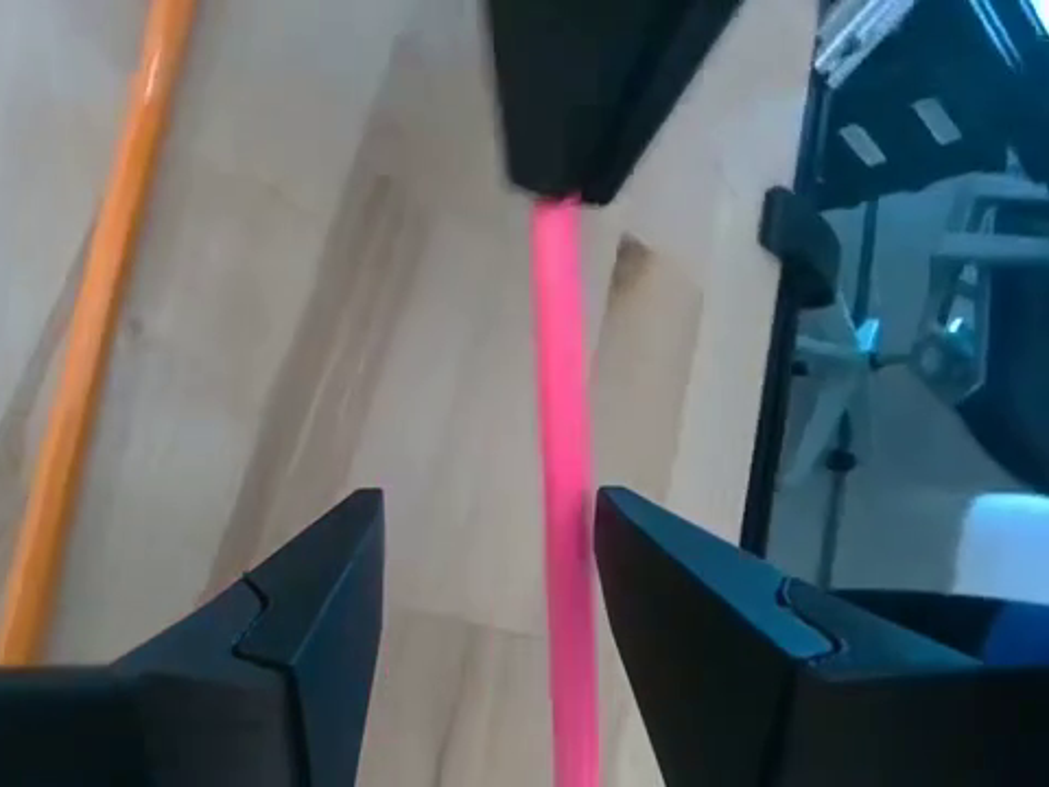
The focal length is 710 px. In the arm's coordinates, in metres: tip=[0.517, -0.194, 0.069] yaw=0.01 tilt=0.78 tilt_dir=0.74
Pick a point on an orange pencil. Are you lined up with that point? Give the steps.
Orange pencil: pixel (33, 580)
Where the gripper would land, going straight down: (305, 516)
Error right in the picture ≈ -0.054 m
Error up in the picture ≈ -0.011 m
Picture right, in the arm's axes = (cos(yaw), sin(yaw)) = (cos(0.01), sin(0.01)) = (1.000, 0.010)
Picture up, in the arm's axes = (-sin(yaw), cos(yaw)) = (-0.010, 1.000)
Move = error right · picture right + error up · picture up = -0.054 · (1.000, 0.010) + (-0.011) · (-0.010, 1.000) = (-0.054, -0.012) m
New position = tip + move = (0.517, -0.194) + (-0.054, -0.012) = (0.463, -0.206) m
Distance to move = √((-0.054)² + (-0.012)²) = 0.055 m
Lined up (within 0.02 m)? 0.055 ≥ 0.02, so no
